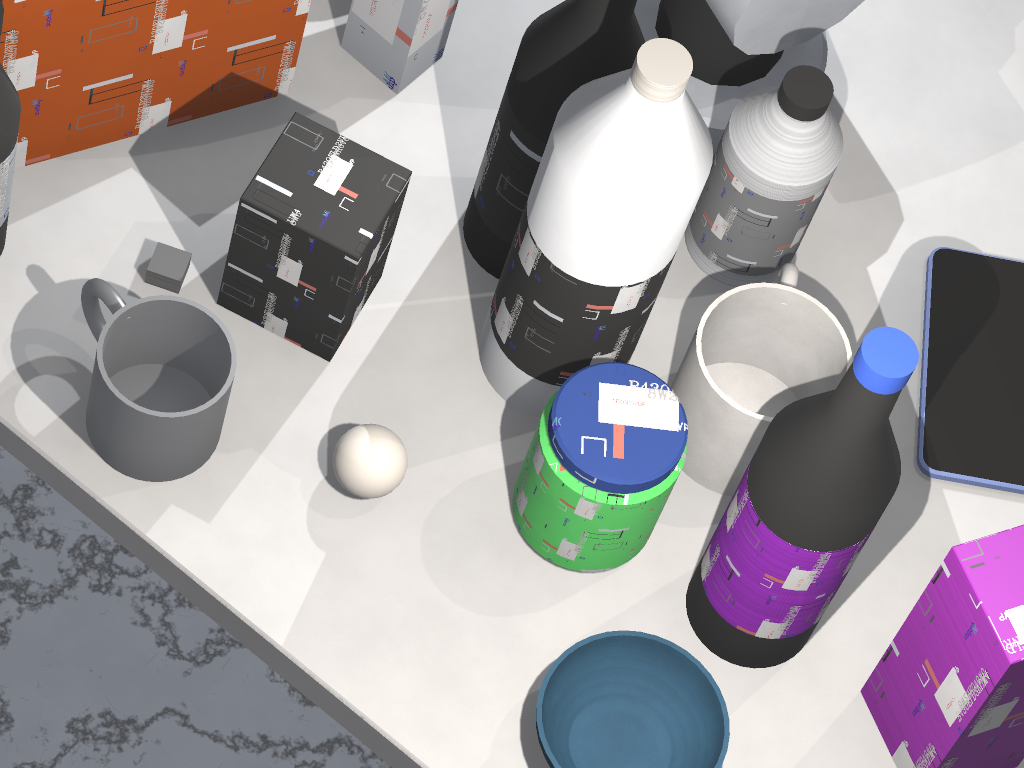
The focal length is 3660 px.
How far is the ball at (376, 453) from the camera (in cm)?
207.7
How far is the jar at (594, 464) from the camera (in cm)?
202.8
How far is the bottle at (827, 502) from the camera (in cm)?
193.5
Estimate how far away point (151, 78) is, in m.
2.142
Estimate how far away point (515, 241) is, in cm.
206.1
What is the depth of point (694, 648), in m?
2.094
